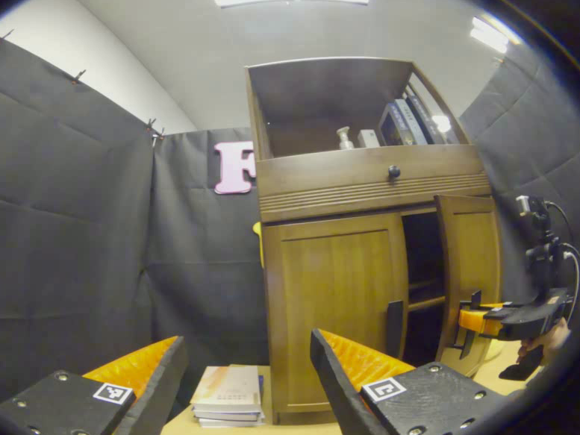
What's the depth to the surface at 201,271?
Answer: Roughly 99 cm.
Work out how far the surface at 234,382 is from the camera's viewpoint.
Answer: Roughly 49 cm.
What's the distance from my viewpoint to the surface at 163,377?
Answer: Roughly 8 cm.
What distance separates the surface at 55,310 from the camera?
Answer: Roughly 39 cm.
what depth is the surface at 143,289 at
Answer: Roughly 84 cm.
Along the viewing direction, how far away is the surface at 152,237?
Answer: Roughly 98 cm.
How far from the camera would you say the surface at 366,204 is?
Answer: Roughly 43 cm.
